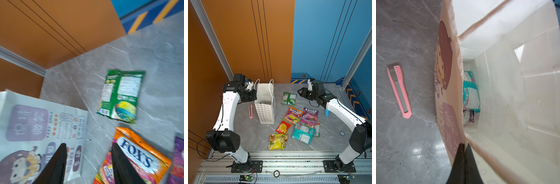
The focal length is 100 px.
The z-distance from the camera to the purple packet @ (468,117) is 13.1 inches.
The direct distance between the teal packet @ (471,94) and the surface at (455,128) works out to 7.4 inches.
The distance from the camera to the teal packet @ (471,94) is 11.5 inches.
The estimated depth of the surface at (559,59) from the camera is 5.2 inches.
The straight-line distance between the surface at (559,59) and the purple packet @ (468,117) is 10.1 inches.
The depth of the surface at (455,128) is 4.3 inches.
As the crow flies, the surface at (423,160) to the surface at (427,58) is 11.9 inches.
